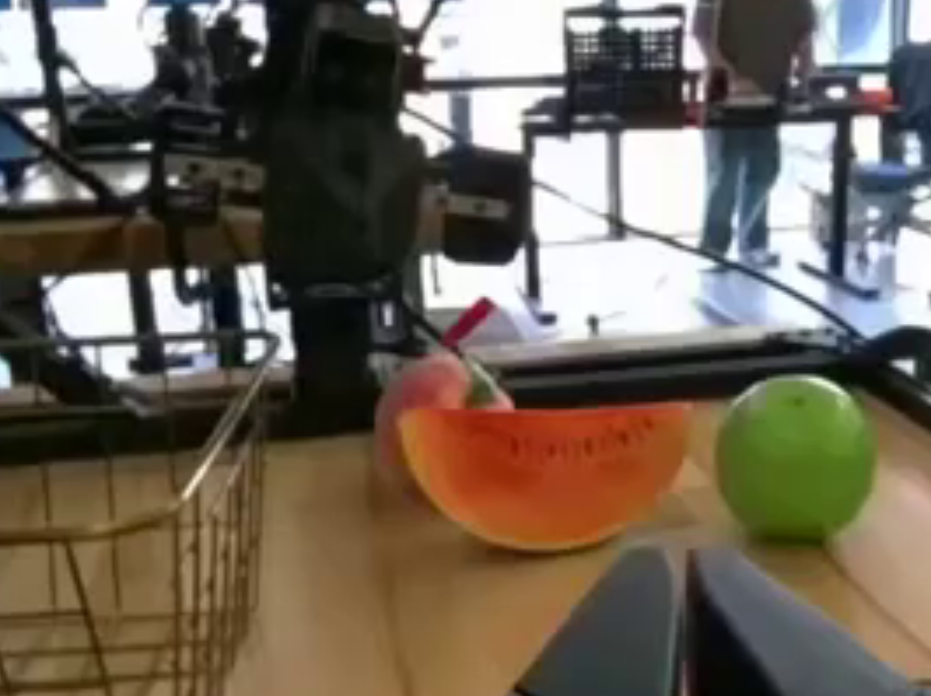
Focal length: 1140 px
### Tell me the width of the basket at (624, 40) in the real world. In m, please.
0.44

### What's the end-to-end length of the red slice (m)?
0.12

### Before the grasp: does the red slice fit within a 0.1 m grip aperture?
yes

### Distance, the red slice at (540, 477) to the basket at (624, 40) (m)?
4.01

